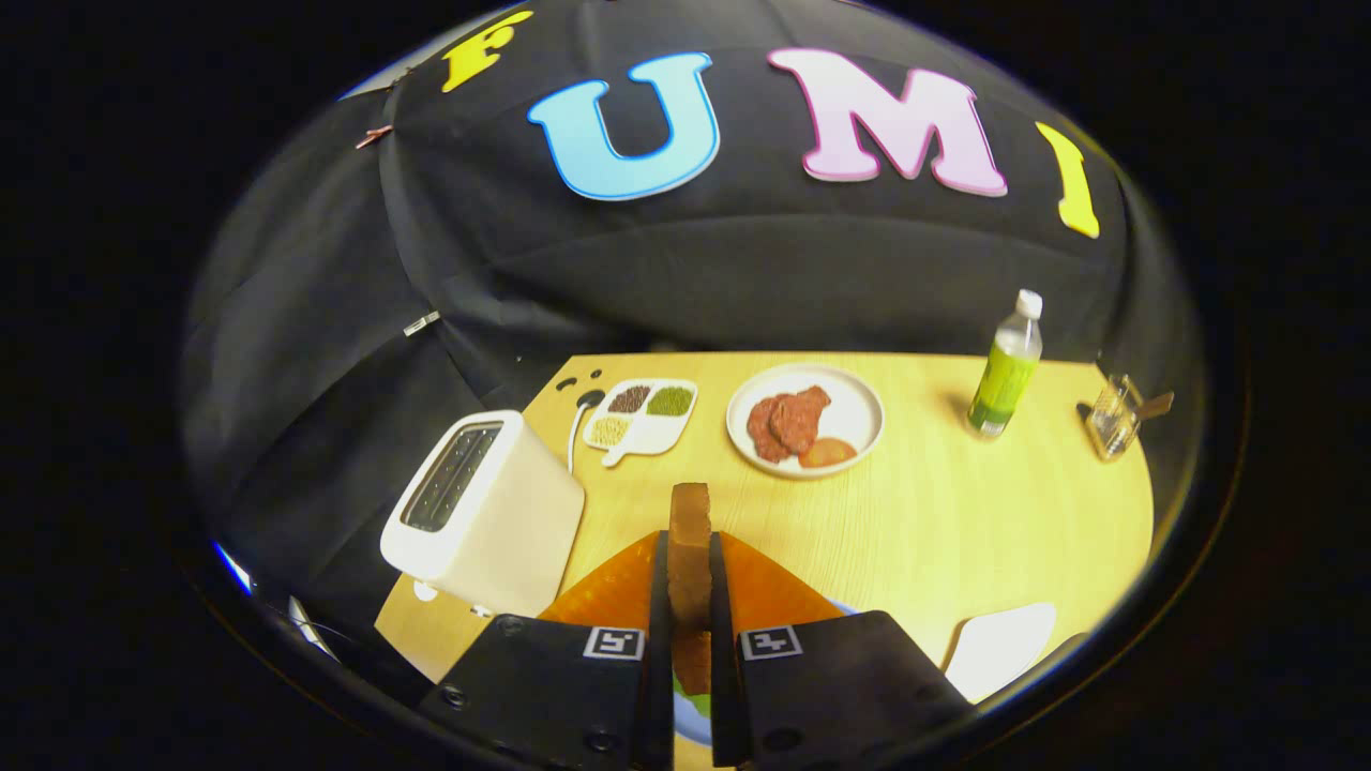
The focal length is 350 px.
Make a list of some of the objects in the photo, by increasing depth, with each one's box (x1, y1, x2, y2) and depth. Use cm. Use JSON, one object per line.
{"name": "white toaster", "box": [380, 410, 585, 617], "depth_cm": 24.1}
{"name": "red meat piece", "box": [748, 396, 790, 463], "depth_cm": 41.4}
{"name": "red meat piece", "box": [769, 386, 831, 454], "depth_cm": 42.4}
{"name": "white plate", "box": [726, 363, 884, 479], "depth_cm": 43.8}
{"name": "white divided tray", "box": [583, 378, 698, 467], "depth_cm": 47.9}

